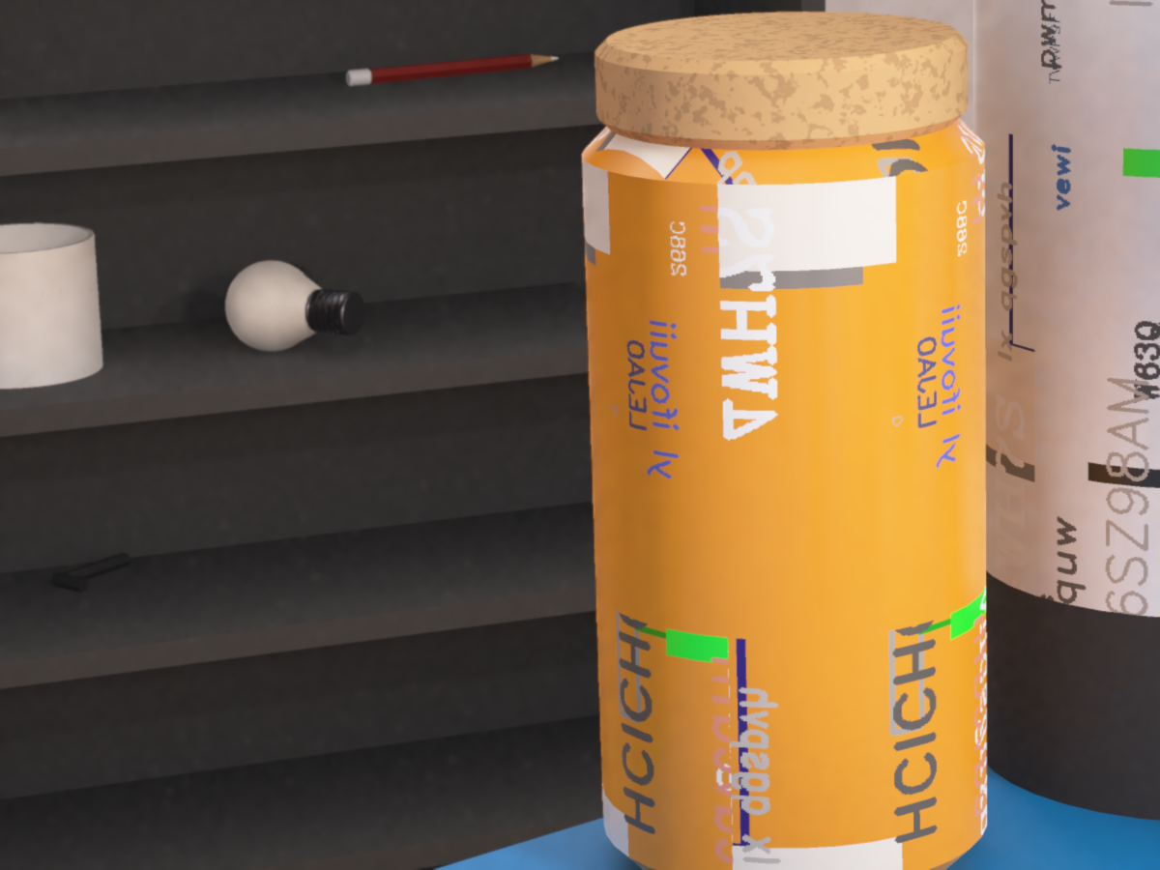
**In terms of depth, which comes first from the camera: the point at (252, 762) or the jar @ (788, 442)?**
The jar @ (788, 442).

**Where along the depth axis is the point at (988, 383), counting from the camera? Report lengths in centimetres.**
66.2 cm.

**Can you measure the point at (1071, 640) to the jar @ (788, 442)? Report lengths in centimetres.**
9.4 cm.

